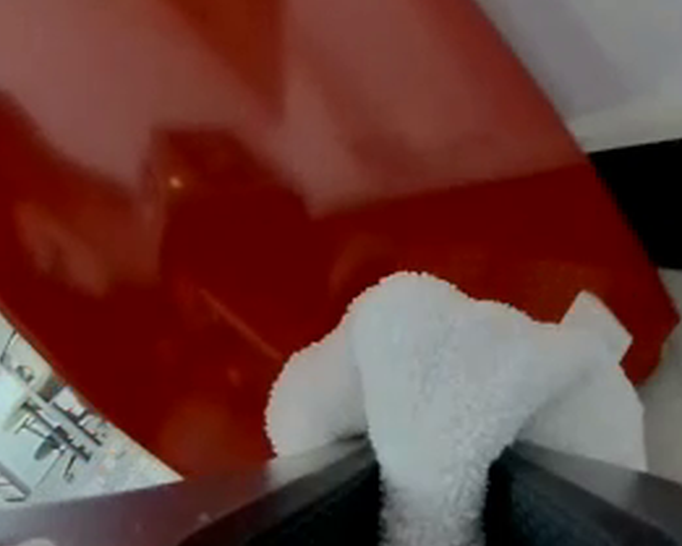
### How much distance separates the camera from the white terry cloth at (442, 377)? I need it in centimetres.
9

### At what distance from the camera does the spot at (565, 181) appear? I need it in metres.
0.13

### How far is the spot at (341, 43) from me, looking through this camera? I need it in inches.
5

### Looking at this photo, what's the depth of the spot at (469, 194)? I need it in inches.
5

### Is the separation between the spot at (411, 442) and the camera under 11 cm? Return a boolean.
true

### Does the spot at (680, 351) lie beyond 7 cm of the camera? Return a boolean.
true

